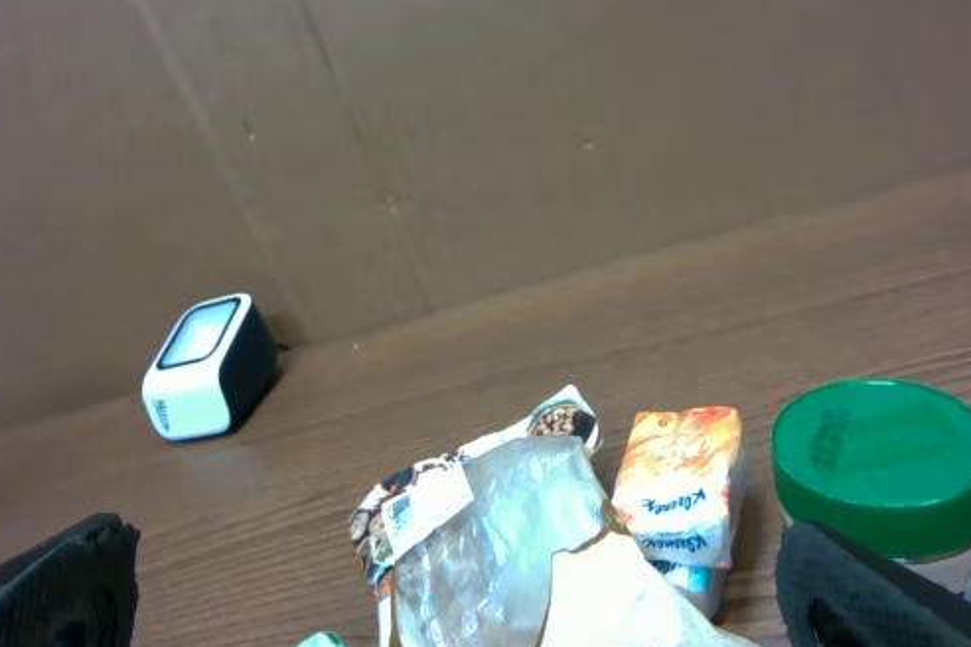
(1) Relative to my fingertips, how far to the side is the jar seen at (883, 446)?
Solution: 13.2cm right
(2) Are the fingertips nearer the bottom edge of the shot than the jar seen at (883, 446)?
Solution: yes
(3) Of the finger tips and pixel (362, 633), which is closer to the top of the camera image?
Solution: the finger tips
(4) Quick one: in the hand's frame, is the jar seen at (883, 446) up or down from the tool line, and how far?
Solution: 5.3cm down
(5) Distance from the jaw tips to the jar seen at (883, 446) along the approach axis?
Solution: 9.8cm
